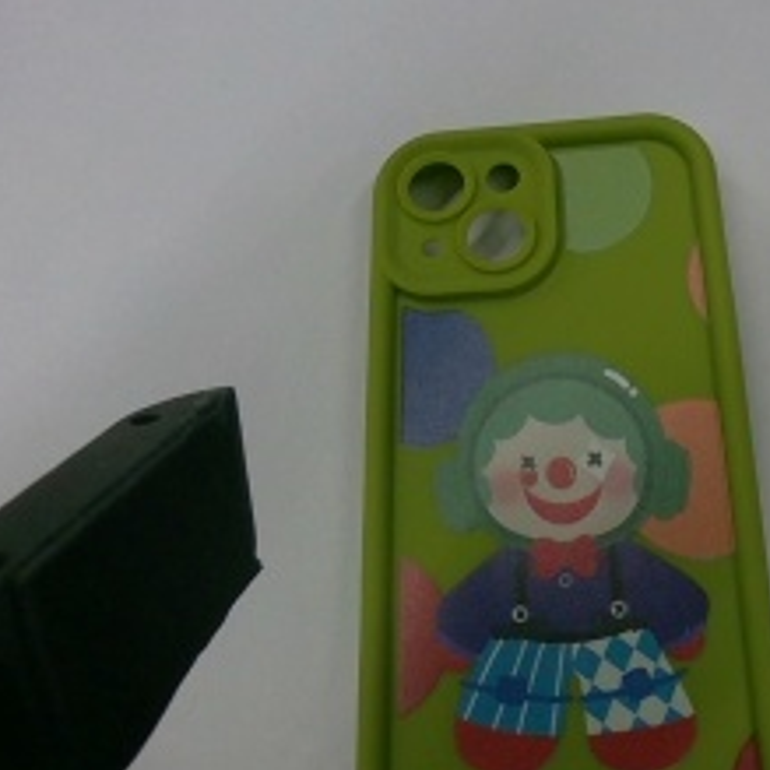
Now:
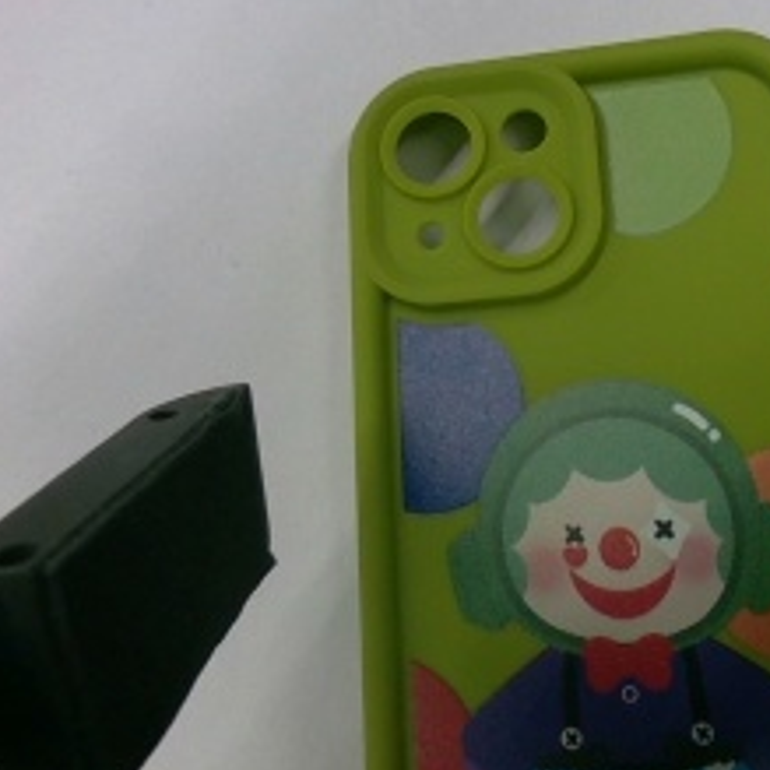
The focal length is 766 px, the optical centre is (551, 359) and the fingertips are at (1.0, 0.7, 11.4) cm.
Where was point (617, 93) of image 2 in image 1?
[571, 154]
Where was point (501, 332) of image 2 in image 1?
[480, 317]
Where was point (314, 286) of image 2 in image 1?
[338, 289]
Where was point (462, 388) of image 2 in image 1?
[449, 356]
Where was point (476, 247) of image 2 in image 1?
[465, 257]
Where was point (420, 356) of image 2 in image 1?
[419, 333]
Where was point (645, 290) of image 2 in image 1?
[586, 290]
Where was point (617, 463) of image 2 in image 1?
[562, 411]
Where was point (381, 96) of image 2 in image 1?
[399, 150]
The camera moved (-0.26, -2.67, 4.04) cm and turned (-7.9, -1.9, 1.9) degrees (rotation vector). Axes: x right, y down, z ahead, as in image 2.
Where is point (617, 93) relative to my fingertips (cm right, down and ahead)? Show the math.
Same point in image 1: (571, 154)
Lens distortion: small
Without the rotation = (571, 154) rotated by (7.9, 1.9, -1.9) degrees = (589, 34)
Parallax in y = 34 − 93 = -59 px
Pixels from centre = 34 − 359 = -325 px
Depth = (focal length × move down − pixels from centre × move ahead) ÷ parallax = (766 × (-2.67) − (-325) × 4.04) ÷ (-59) = (-2045.22 − (-1313)) ÷ (-59) = -732.22 ÷ (-59) = 12.4 cm
Right of the camera = (x − centre x) × depth ÷ focal length = (617 − 551) × 12.4 ÷ 766 = 1.1 cm
Down from the camera = (y − centre y) × depth ÷ focal length = (93 − 359) × 12.4 ÷ 766 = -4.3 cm
Offset = (right, down, depth) − fingertips = (1.1, -4.3, 12.4) − (1.0, 0.7, 11.4) = (0.1, -5.0, 1.0) cm
Would the fingertips close on that exact spot? no
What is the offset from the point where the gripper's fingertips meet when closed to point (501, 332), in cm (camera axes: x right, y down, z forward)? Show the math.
Same point in image 1: (480, 317)
Lens distortion: small
Without the rotation = (480, 317) rotated by (7.9, 1.9, -1.9) degrees = (501, 212)
Parallax in y = 212 − 332 = -120 px
Pixels from centre = 212 − 359 = -147 px
Depth = (focal length × move down − pixels from centre × move ahead) ÷ parallax = (766 × (-2.67) − (-147) × 4.04) ÷ (-120) = (-2045.22 − (-593.88)) ÷ (-120) = -1451.34 ÷ (-120) = 12.1 cm
Right of the camera = (x − centre x) × depth ÷ focal length = (501 − 551) × 12.1 ÷ 766 = -0.8 cm
Down from the camera = (y − centre y) × depth ÷ focal length = (332 − 359) × 12.1 ÷ 766 = -0.4 cm
Offset = (right, down, depth) − fingertips = (-0.8, -0.4, 12.1) − (1.0, 0.7, 11.4) = (-1.8, -1.1, 0.7) cm
Would the fingertips close on that exact spot? maybe
